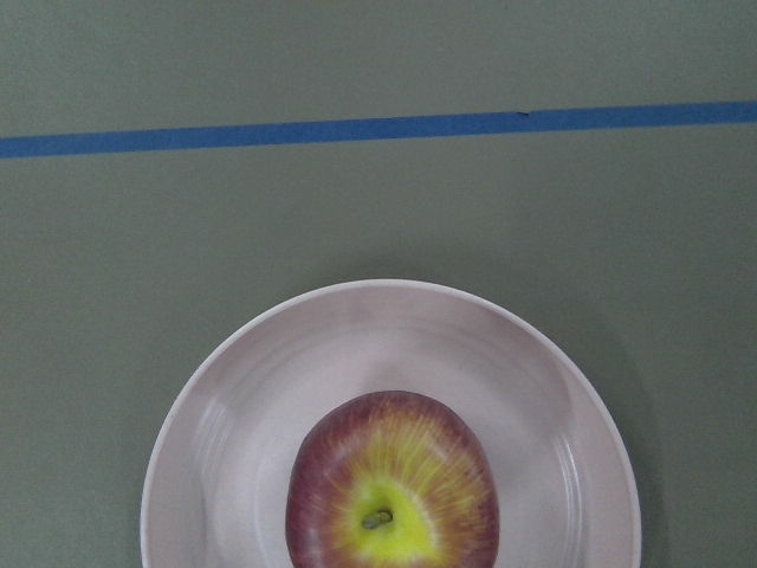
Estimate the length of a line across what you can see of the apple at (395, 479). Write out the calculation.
Actual size ~ 6.8 cm
Edge pixels: (291, 479), (492, 479)
Size in the image = 492 - 291 = 201 px
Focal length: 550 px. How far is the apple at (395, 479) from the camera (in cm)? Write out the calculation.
Depth = focal length * actual size / size in the image = 550 * 6.8 / 201 = 18.6 cm
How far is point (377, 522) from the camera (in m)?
0.175
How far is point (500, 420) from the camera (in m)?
0.241
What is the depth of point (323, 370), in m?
0.246
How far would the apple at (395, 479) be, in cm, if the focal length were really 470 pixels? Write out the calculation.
Depth = focal length * actual size / size in the image = 470 * 6.8 / 201 = 15.9 cm
